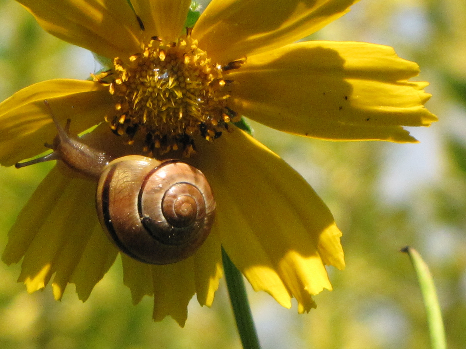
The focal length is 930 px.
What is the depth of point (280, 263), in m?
0.124
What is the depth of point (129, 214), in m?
0.116
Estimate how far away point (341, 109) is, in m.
0.122
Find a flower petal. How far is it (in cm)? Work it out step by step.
Location: (332, 91)
Endpoints: (229, 77), (426, 98)
Span in pixels = sqrt((426 - 229)^2 + (98 - 77)^2) = 198 px
Real span ≈ 2.6 cm
Distance = focal length * real span / span in pixels = 930 * 2.6 / 198 = 12.2 cm
